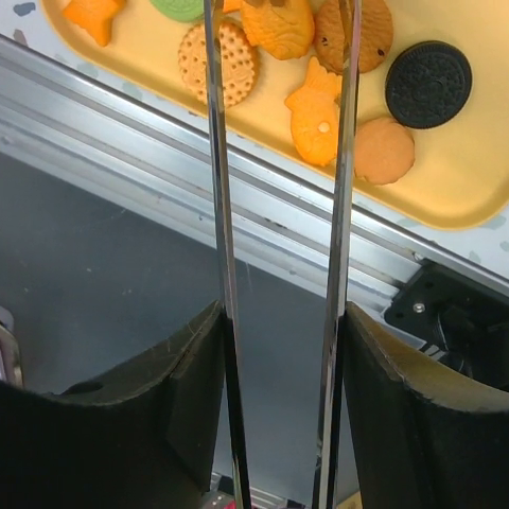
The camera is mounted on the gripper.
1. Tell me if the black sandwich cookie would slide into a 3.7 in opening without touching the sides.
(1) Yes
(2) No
(1) Yes
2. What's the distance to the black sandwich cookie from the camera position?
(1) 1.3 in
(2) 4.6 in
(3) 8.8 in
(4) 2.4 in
(3) 8.8 in
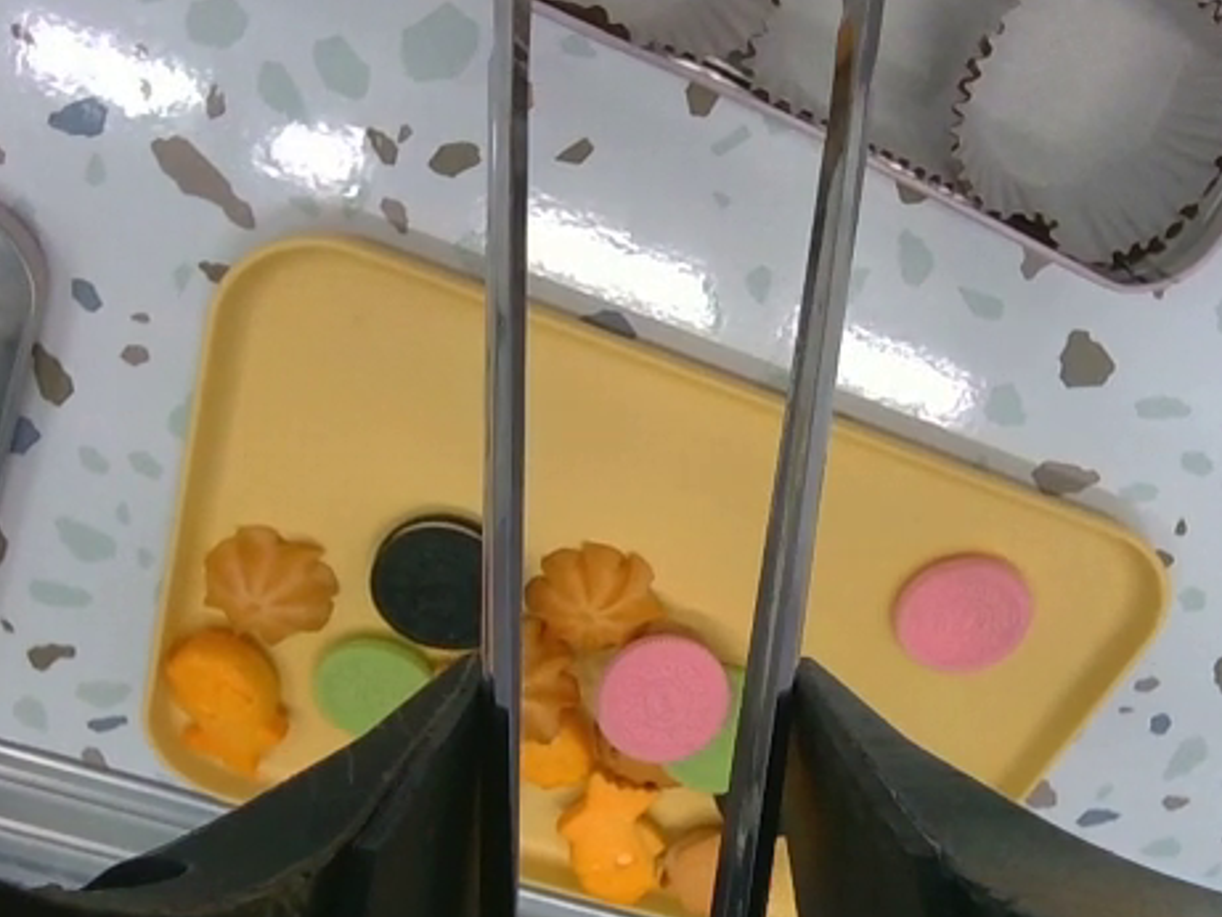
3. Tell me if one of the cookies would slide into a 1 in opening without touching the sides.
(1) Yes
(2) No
(2) No
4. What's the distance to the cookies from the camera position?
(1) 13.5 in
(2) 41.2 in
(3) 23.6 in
(1) 13.5 in
